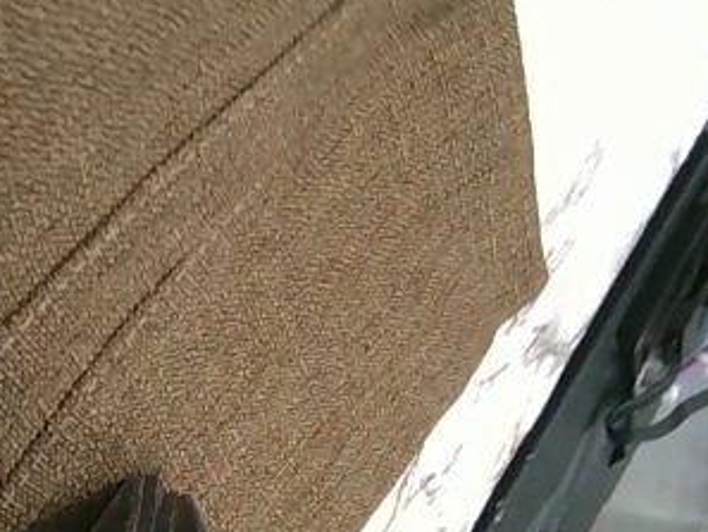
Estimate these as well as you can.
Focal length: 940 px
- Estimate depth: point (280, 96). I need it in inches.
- 5.5 inches
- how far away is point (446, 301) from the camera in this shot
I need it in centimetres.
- 21.9 centimetres
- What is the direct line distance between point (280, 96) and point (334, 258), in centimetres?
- 3.8 centimetres
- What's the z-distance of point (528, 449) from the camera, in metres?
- 0.347 metres
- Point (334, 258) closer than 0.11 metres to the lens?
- no
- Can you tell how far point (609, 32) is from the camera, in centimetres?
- 27.8 centimetres
